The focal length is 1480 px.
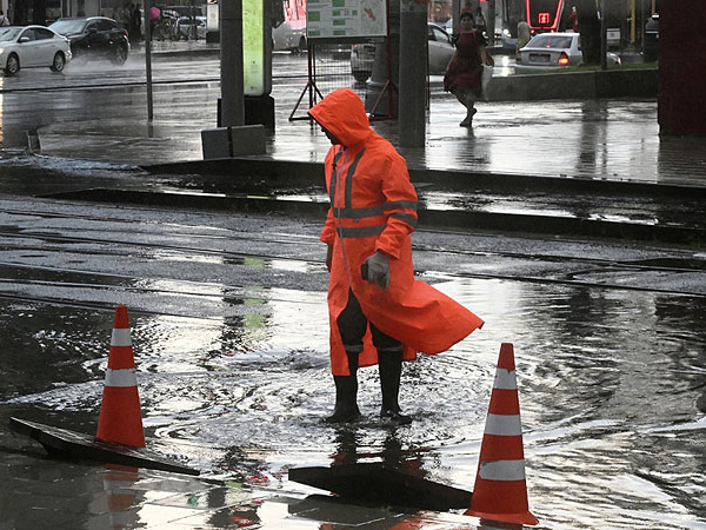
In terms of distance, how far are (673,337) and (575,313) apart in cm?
94

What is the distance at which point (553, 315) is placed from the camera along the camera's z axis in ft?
31.6

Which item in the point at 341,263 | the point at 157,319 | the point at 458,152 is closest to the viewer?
the point at 341,263

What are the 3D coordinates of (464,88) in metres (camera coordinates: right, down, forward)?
(1.75, -2.77, 23.25)

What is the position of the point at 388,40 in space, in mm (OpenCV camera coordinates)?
(610, -3810, 25125)

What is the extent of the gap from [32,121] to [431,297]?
841 inches

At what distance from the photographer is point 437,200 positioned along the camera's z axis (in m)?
15.7

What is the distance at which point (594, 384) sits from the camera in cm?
762

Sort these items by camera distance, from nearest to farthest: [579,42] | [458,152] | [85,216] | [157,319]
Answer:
1. [157,319]
2. [85,216]
3. [458,152]
4. [579,42]

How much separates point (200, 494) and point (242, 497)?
0.54 ft

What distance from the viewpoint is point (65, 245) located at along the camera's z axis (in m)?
13.0

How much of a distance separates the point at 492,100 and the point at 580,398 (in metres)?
24.7

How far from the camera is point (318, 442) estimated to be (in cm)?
664

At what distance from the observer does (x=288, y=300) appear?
10.2 meters

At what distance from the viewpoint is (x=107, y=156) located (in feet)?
67.7

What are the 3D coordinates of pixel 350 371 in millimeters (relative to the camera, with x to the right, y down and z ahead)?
(-14, 502, 6965)

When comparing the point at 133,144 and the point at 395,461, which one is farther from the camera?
the point at 133,144

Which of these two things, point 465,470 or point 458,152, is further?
point 458,152

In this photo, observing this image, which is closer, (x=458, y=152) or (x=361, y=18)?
(x=458, y=152)

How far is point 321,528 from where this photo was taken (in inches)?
203

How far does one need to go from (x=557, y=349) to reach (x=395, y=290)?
1944mm

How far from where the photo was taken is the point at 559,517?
5.42 metres

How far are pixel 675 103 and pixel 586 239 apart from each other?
27.4ft
